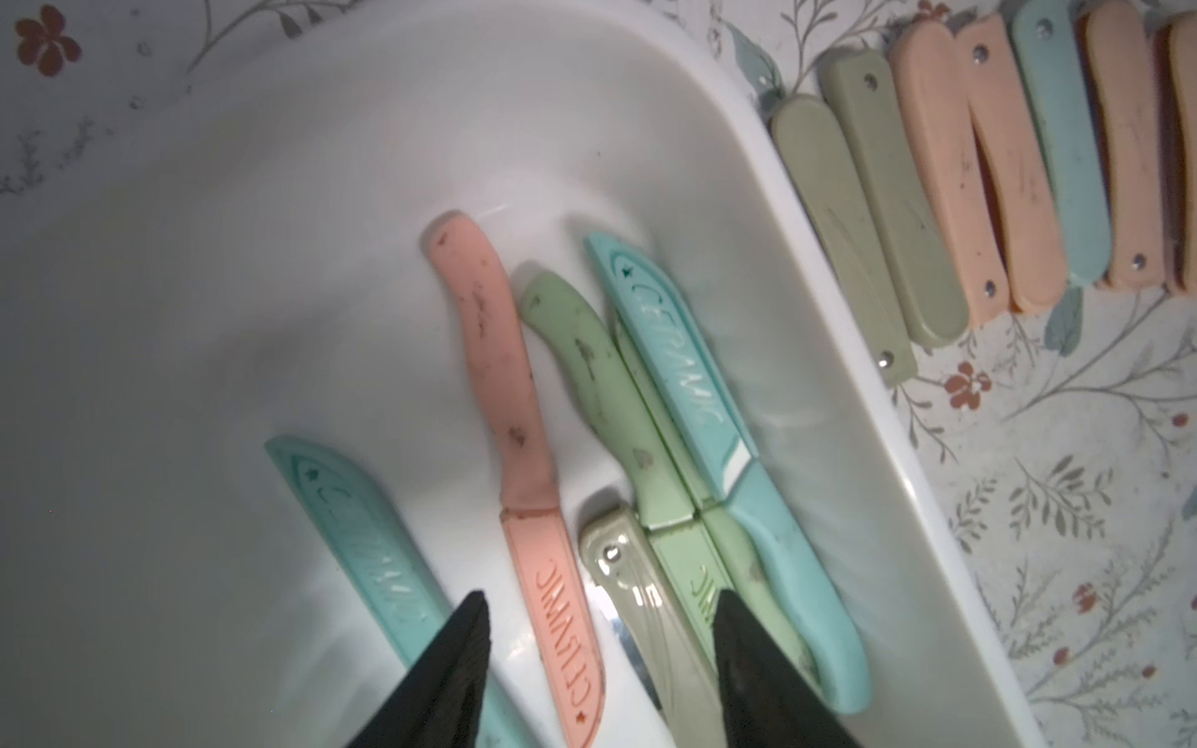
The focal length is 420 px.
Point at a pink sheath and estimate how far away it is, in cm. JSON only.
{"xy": [562, 621], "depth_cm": 13.7}
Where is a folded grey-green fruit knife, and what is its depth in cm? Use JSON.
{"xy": [642, 621], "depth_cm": 14.1}
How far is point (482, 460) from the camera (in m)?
0.136
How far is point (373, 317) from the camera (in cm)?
12.8
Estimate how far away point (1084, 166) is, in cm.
15.2
